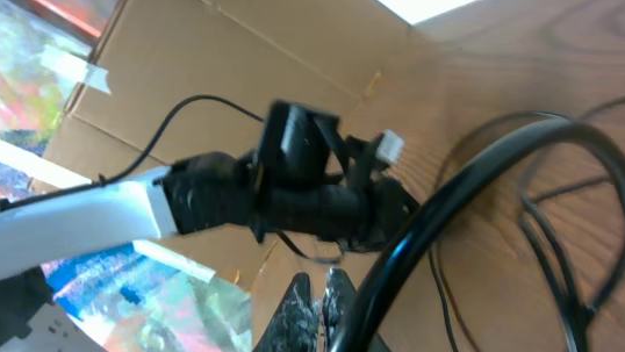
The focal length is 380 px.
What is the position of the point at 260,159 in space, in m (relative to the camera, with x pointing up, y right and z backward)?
(0.015, -0.047, -0.341)

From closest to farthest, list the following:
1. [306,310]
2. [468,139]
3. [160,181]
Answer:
[306,310], [160,181], [468,139]

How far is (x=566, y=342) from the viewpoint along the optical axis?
0.26m

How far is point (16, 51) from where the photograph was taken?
0.83 m

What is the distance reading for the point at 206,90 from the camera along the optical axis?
905 mm

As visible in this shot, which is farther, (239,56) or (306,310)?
(239,56)

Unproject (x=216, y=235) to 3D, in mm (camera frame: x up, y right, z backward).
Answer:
(-157, -254, -1003)

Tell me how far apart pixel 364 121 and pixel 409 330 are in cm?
56.6

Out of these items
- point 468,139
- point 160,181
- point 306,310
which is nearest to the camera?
point 306,310

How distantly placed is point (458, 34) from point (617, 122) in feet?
1.35

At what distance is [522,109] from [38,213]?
0.48 meters

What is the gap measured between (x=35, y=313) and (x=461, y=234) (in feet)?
1.45

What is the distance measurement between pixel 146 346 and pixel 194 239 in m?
0.35

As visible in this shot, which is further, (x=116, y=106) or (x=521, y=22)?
(x=116, y=106)

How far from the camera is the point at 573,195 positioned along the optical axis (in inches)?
12.00

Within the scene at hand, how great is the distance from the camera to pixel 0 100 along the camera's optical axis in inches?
33.63

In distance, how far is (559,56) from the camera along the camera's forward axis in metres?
0.40

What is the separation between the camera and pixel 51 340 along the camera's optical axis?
1.207ft

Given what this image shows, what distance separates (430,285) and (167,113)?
743 millimetres

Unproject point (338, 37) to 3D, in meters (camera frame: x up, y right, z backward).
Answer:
(0.337, 0.064, -0.912)

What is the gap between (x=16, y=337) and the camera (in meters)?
0.34

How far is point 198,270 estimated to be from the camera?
3.356ft

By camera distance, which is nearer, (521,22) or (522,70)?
(522,70)
